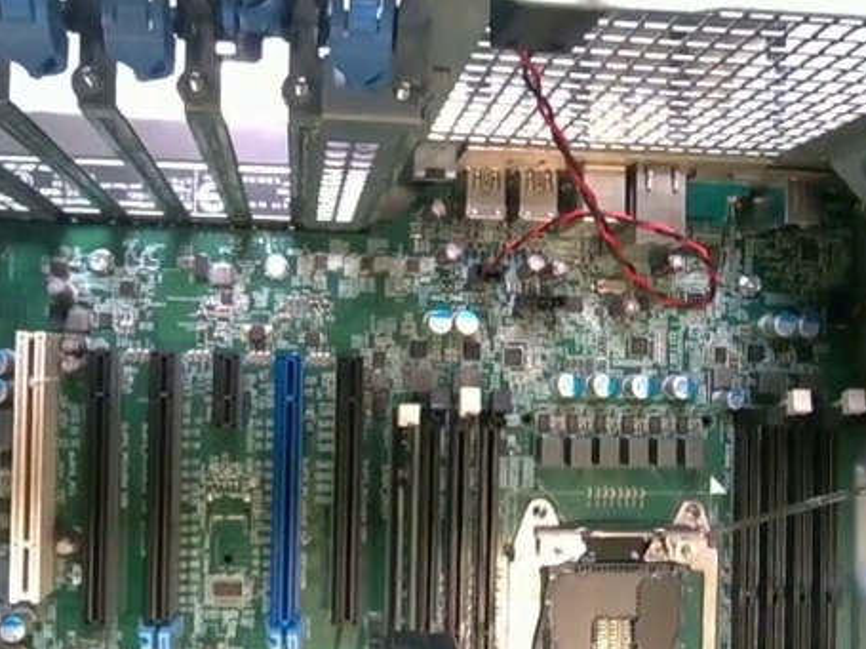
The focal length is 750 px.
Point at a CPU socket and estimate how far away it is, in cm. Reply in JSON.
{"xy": [615, 617], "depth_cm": 26.3}
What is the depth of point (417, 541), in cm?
25.7
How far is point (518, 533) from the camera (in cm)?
26.3
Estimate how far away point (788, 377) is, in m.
0.271
